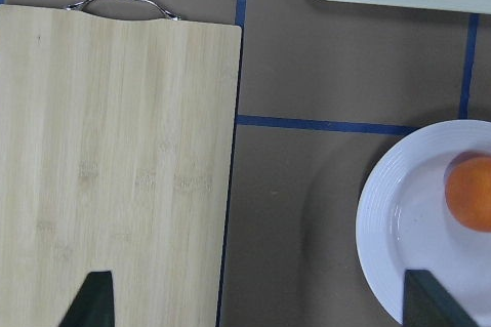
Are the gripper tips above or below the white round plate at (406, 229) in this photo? below
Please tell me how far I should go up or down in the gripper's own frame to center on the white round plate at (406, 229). down: 0.099 m
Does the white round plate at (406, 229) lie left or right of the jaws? right
